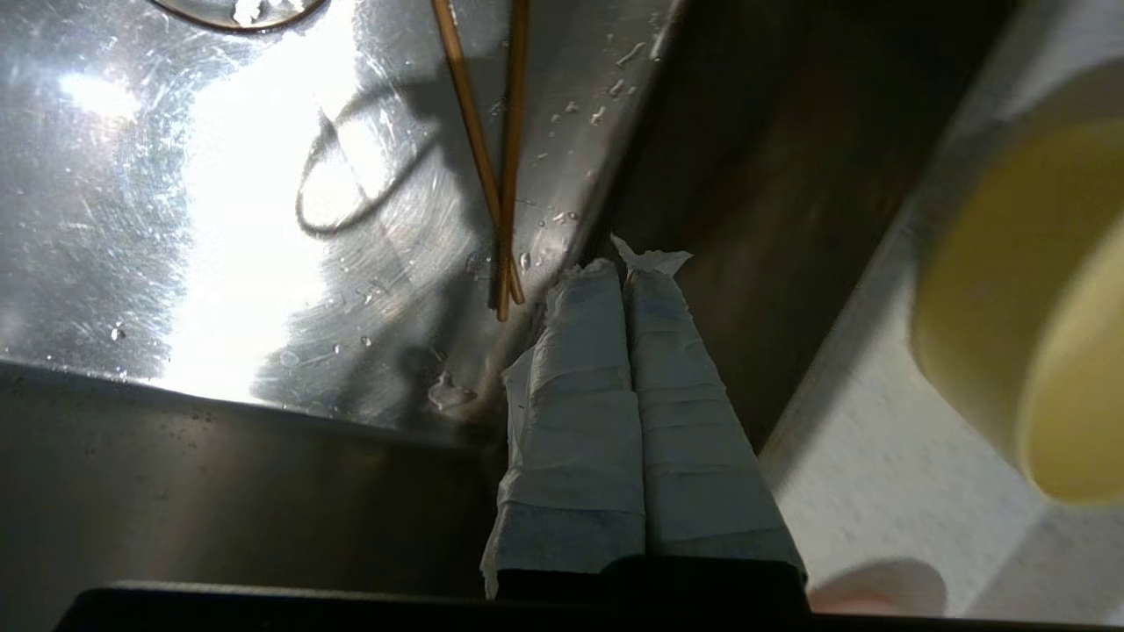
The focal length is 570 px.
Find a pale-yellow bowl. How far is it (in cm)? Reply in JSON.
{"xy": [1027, 308], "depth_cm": 15.0}
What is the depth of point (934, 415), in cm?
21.3
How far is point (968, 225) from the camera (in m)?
0.176
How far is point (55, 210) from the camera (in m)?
0.286
